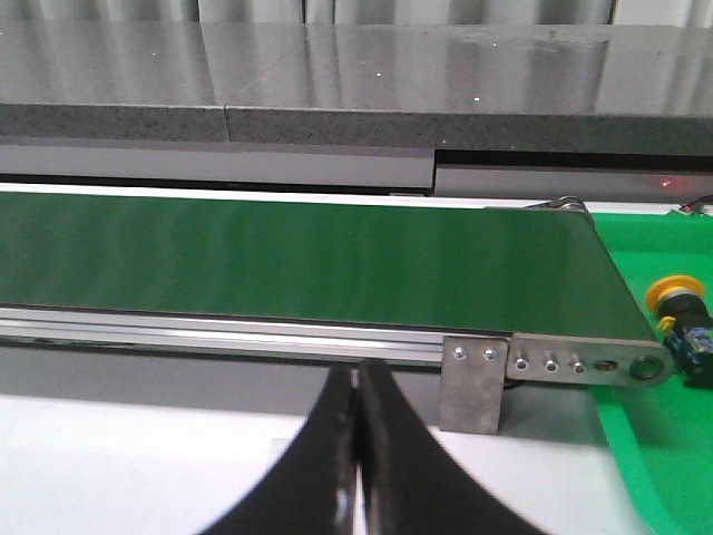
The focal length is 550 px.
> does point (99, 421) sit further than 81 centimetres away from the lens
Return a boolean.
false
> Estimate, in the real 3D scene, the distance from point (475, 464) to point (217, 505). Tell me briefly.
13.8 centimetres
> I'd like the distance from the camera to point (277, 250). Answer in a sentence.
The camera is 36.4 centimetres from point (277, 250).
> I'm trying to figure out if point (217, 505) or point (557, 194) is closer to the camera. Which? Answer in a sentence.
It's point (217, 505).
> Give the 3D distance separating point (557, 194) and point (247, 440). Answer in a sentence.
I'd say 42.9 centimetres.
